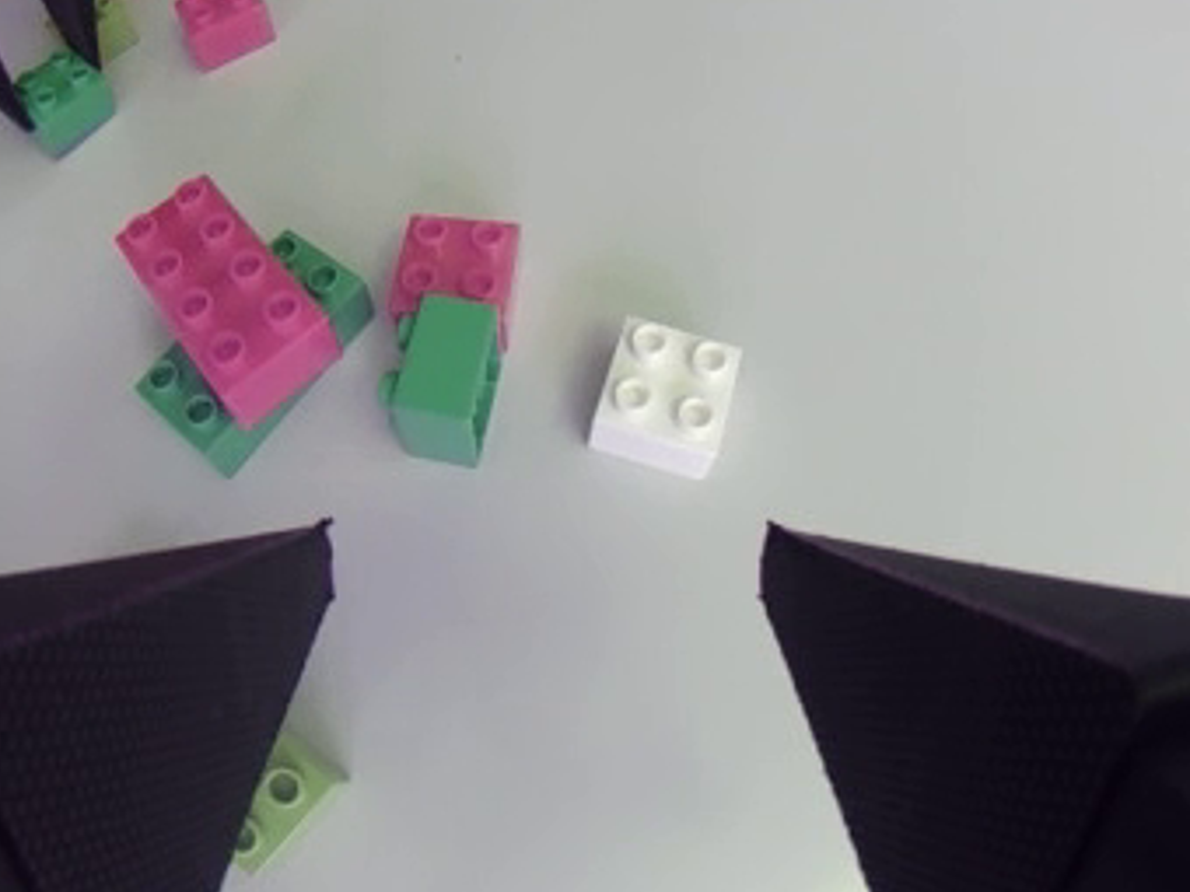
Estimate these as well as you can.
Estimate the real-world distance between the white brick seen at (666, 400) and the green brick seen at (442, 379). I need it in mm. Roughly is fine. 55 millimetres
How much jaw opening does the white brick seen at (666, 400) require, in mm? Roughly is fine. 31 millimetres
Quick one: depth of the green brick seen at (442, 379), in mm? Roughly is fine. 182 millimetres
